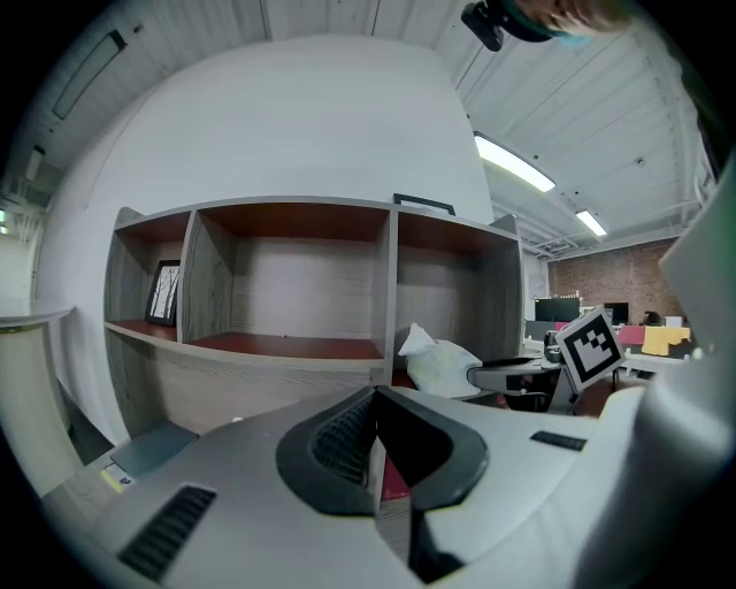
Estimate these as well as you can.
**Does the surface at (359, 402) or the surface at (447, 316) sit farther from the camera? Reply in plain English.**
The surface at (447, 316), it's more distant.

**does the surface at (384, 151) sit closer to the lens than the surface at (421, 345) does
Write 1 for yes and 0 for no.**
0

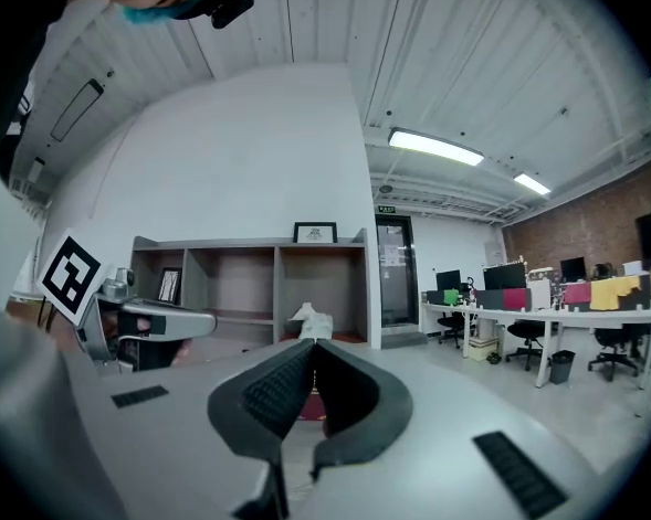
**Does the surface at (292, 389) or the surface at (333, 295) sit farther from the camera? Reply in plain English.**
The surface at (333, 295), it's more distant.

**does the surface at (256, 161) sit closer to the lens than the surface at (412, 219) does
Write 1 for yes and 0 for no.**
1

